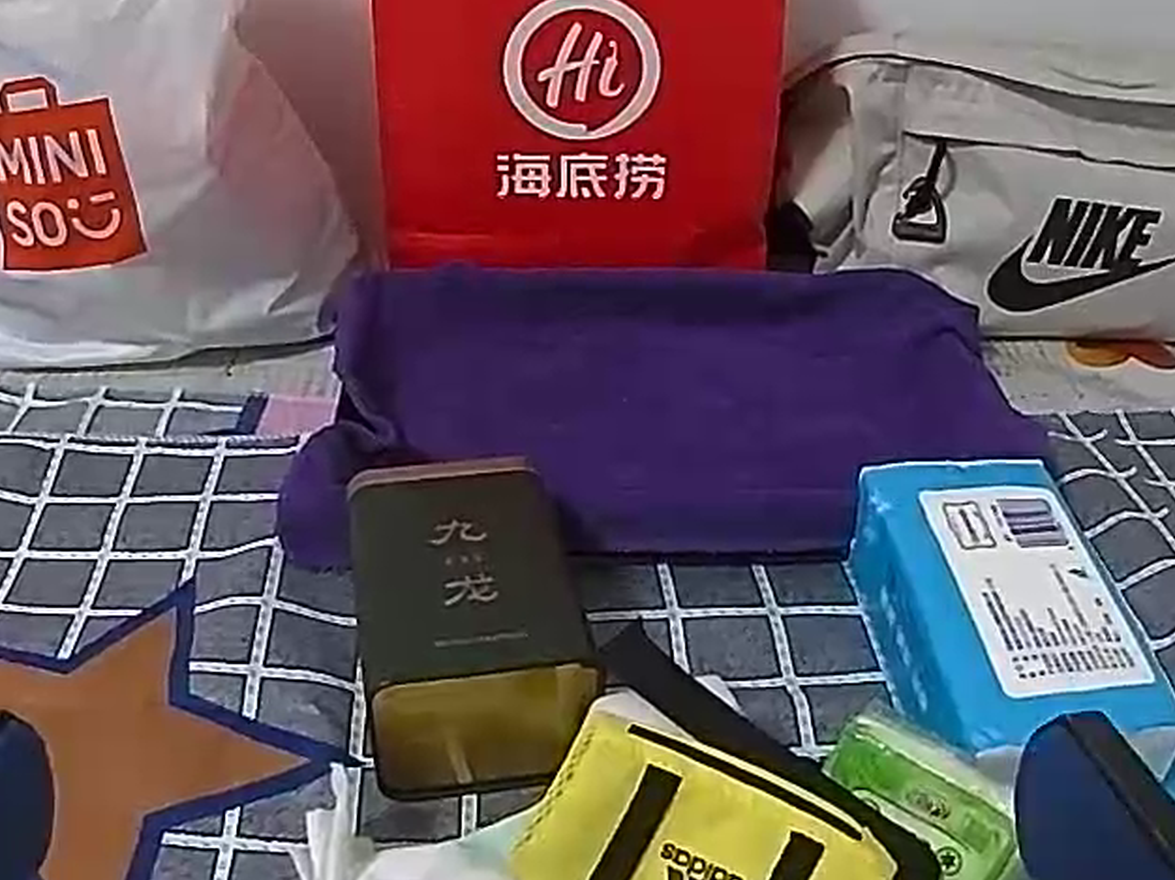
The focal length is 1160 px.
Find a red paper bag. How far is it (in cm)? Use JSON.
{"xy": [577, 66], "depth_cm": 61.9}
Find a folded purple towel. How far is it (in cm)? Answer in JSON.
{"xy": [671, 404], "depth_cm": 61.6}
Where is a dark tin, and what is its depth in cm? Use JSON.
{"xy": [464, 620], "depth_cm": 39.1}
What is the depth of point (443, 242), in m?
0.680
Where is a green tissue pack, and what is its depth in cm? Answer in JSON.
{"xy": [924, 807], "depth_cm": 34.0}
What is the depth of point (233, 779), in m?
0.400
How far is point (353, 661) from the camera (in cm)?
45.7
